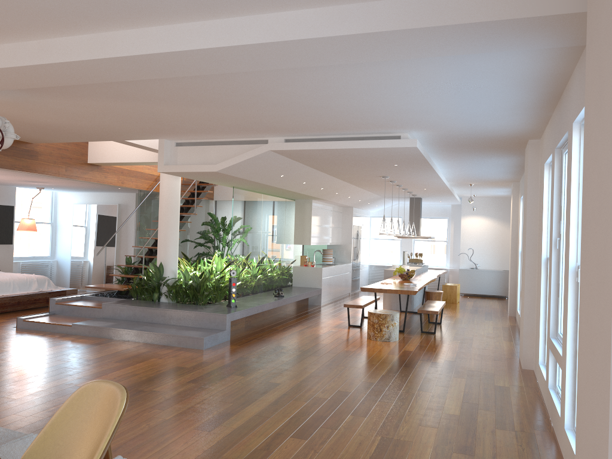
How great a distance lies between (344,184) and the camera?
10281mm

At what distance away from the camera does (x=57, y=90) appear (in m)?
4.74

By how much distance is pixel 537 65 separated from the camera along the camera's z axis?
3644mm

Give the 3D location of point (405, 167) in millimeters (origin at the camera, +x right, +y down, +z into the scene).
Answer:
(1451, -902, 7727)

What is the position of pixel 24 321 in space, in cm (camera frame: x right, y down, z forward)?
(-406, 133, 766)

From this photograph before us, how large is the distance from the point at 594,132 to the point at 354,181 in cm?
768

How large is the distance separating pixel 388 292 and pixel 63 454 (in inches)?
243

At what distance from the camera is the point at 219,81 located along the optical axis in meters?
4.29

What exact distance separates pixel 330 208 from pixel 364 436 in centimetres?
908

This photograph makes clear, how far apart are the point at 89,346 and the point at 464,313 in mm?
7320

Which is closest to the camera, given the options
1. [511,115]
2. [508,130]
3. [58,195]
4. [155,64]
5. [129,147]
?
[155,64]

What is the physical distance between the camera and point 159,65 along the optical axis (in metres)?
3.66

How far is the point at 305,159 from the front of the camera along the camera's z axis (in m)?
7.28

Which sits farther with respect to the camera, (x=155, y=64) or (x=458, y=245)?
(x=458, y=245)

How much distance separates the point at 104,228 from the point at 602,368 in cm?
1211

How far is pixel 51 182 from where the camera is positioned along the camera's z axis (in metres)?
10.2

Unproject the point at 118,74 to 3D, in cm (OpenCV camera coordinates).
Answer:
(-139, -114, 391)

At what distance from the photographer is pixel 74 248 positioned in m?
12.8

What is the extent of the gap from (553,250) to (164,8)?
3740 mm

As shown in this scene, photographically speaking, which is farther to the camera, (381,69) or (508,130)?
(508,130)

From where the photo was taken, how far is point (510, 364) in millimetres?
6463

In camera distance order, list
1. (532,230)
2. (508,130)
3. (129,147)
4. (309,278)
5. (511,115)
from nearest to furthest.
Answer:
1. (511,115)
2. (508,130)
3. (532,230)
4. (129,147)
5. (309,278)

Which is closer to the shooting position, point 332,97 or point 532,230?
point 332,97
